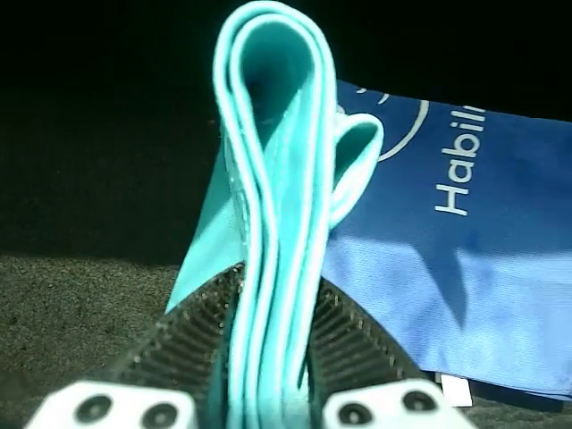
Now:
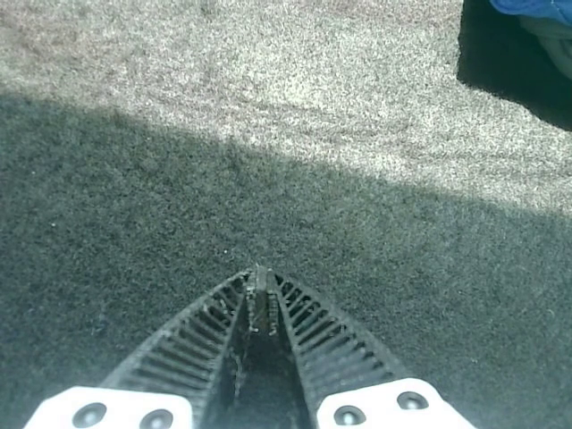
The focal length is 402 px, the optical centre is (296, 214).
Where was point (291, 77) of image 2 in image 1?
hidden
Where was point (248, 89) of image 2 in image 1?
hidden
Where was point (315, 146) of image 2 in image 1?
hidden
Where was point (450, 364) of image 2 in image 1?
out of view
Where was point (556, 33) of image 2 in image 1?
hidden
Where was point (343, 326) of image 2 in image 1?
on the gripper
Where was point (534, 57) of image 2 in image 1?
hidden
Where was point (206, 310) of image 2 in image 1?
on the gripper
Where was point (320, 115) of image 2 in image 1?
hidden
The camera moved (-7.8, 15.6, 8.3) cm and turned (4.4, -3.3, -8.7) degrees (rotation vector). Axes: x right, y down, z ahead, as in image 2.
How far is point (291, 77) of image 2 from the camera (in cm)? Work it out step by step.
In image 1: hidden, so can't triangulate
Estimated depth ≈ 16.1 cm
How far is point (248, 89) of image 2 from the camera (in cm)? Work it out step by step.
In image 1: hidden, so can't triangulate
Estimated depth ≈ 15.9 cm
